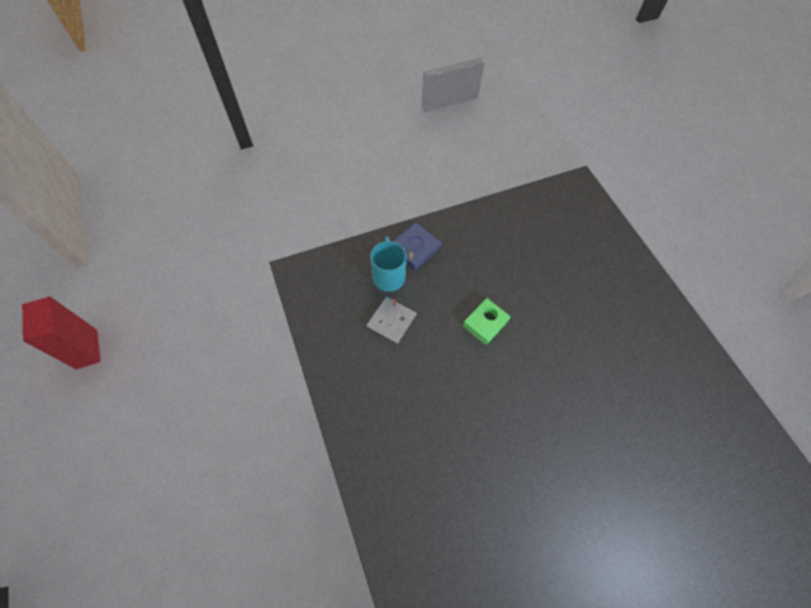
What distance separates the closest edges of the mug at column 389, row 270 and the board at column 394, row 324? 0.02 m
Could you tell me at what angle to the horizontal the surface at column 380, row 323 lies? 1 degree
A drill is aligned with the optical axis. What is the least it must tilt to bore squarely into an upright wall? 63 degrees
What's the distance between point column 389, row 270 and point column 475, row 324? 0.23 m
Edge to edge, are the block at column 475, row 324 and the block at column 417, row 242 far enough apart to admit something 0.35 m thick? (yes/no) no
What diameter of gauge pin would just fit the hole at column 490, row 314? 0.03 m
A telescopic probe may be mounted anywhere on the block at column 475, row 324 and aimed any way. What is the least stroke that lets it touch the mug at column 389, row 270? 0.18 m
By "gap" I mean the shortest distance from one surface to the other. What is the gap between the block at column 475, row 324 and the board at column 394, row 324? 0.11 m
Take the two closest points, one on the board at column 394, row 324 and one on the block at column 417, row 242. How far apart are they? 0.10 m
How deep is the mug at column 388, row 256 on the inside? 0.09 m
